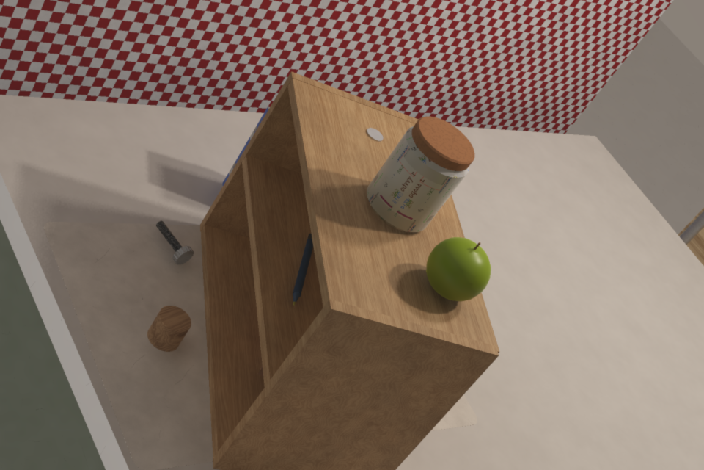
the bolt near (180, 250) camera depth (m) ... 1.48
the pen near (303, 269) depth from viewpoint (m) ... 1.35
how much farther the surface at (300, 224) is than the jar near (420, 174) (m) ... 0.21
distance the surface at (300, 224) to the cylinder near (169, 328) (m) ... 0.22
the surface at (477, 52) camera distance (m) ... 2.18
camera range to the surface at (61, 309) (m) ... 1.33
